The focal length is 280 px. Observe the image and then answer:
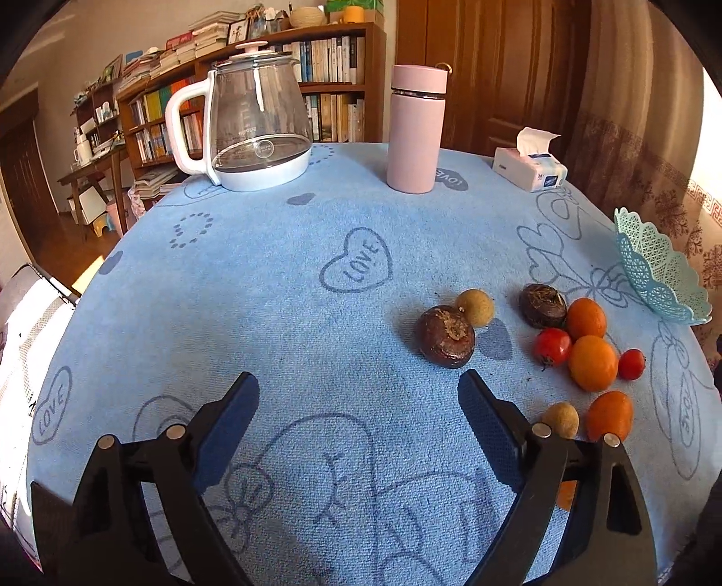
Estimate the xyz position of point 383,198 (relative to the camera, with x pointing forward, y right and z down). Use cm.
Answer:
(31.0, 2.9, -11.6)

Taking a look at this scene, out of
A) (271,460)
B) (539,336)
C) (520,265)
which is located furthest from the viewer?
(520,265)

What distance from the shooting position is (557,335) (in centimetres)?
15.5

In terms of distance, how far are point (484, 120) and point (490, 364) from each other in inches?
47.41

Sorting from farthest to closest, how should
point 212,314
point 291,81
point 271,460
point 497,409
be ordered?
point 291,81 → point 212,314 → point 271,460 → point 497,409

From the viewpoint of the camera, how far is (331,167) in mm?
376

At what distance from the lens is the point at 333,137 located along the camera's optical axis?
1013mm

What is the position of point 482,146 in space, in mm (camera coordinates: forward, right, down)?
(1018, 553, -672)

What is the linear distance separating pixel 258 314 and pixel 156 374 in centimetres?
8.9

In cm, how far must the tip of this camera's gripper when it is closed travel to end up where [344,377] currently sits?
3.3

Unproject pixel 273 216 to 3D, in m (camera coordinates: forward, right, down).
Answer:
(0.275, -0.090, -0.085)

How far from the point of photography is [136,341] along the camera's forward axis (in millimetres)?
163

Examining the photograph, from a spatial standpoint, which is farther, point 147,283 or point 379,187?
point 379,187

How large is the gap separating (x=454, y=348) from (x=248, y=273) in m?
0.168

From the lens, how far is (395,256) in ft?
0.781

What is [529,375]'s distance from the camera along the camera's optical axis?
160 mm

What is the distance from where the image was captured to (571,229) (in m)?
0.293

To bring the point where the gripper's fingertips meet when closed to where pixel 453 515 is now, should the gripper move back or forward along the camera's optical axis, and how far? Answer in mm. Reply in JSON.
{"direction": "back", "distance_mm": 29}

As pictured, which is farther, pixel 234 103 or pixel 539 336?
pixel 234 103

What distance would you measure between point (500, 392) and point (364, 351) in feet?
0.304

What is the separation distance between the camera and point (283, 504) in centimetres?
10.6

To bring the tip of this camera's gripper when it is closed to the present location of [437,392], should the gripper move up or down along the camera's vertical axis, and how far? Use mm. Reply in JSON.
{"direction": "down", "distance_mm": 22}

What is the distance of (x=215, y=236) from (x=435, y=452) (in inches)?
10.45

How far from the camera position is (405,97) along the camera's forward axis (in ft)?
0.797

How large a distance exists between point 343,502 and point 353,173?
37.2 centimetres

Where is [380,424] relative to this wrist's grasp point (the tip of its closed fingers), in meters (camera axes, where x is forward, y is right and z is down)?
(0.010, 0.012, 0.035)

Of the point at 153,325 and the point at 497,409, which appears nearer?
the point at 497,409
